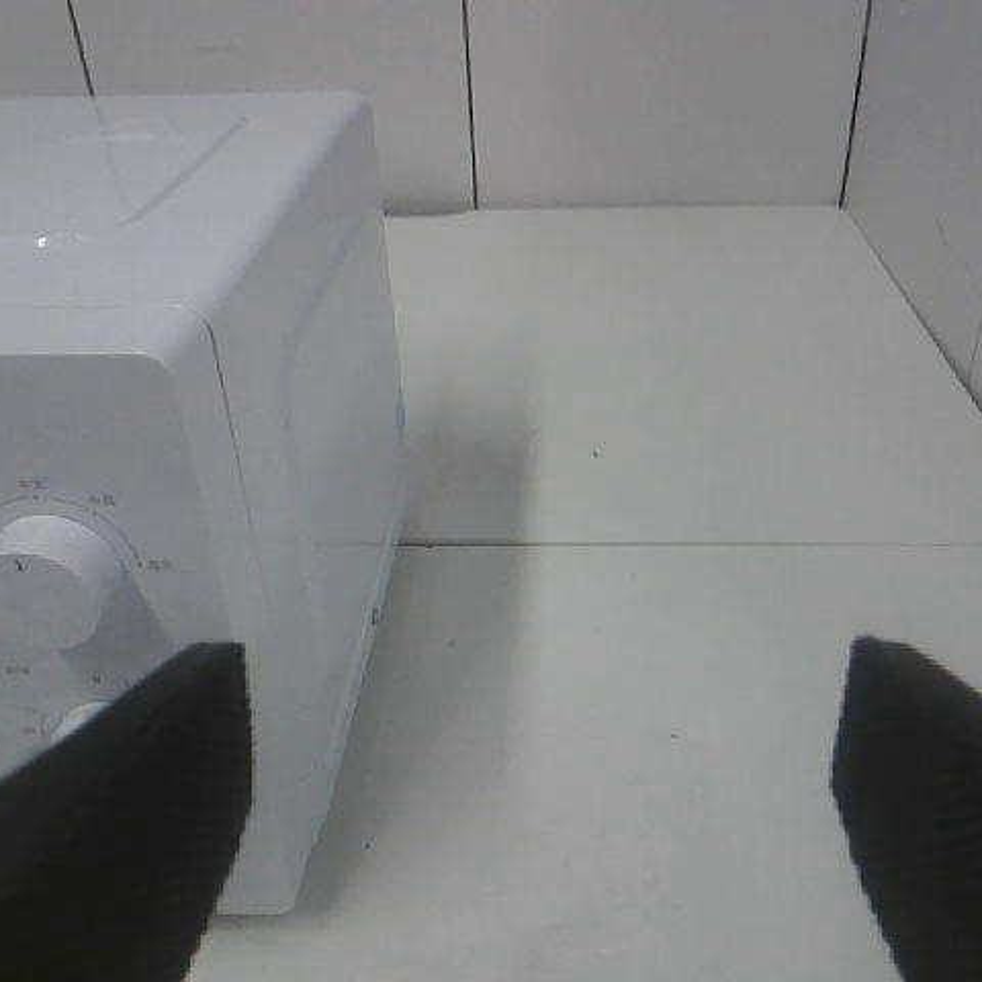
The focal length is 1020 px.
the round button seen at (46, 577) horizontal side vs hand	left
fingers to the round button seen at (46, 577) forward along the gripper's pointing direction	0.16 m
